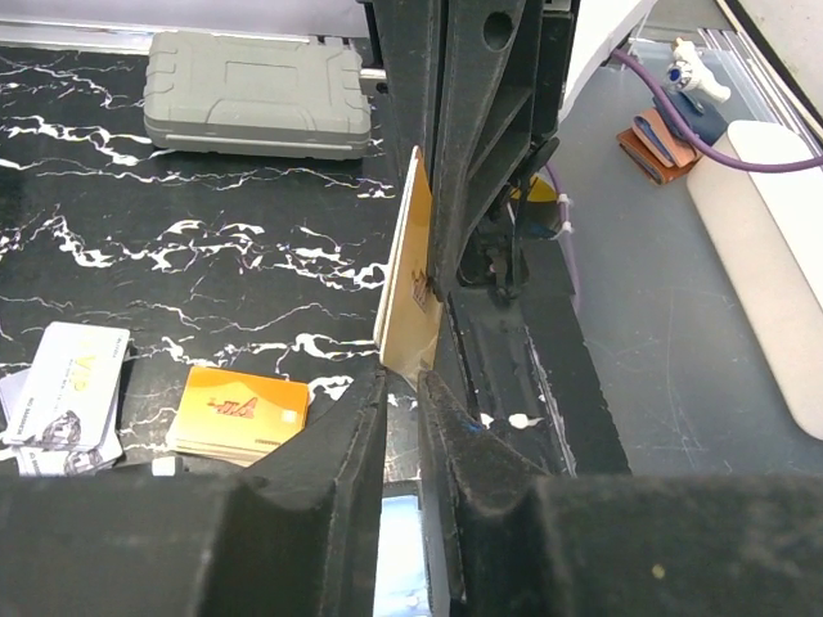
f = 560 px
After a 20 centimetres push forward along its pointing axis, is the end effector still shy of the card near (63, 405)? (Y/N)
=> N
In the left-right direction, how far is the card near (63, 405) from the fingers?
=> 22.8 centimetres left
